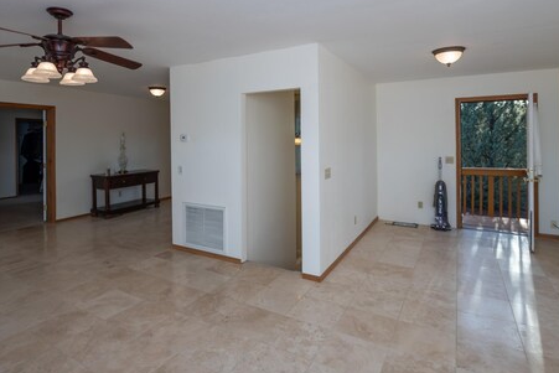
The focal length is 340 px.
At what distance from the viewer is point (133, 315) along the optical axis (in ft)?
9.52

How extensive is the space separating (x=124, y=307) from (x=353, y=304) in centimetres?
206

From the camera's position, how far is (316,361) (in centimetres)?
239

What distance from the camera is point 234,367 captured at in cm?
230

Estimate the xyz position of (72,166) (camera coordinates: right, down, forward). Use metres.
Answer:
(-4.00, -0.39, 6.28)

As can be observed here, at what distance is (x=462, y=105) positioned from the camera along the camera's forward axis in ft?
20.2

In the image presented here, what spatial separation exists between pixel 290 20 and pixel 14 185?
9.36 metres

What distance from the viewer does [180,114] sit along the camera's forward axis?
4.41 m

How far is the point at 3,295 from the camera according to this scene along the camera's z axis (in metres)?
3.18

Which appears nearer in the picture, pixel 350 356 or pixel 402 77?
pixel 350 356

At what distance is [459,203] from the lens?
18.9 ft

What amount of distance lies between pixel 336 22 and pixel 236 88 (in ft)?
4.96

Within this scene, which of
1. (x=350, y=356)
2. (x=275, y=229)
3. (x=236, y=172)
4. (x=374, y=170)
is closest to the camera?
(x=350, y=356)

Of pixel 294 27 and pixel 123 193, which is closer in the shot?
pixel 294 27

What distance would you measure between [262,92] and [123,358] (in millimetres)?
2888

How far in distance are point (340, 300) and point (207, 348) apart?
4.39ft

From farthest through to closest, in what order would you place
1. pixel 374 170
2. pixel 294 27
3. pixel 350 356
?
pixel 374 170
pixel 294 27
pixel 350 356

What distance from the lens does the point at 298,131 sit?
618 centimetres

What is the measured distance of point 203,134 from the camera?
14.1 ft

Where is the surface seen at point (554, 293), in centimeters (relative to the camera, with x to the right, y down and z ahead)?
(259, 100, 349)

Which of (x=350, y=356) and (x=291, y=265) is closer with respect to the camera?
(x=350, y=356)

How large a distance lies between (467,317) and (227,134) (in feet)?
9.83

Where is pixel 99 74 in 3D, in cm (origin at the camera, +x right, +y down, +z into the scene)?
(-271, -168, 486)
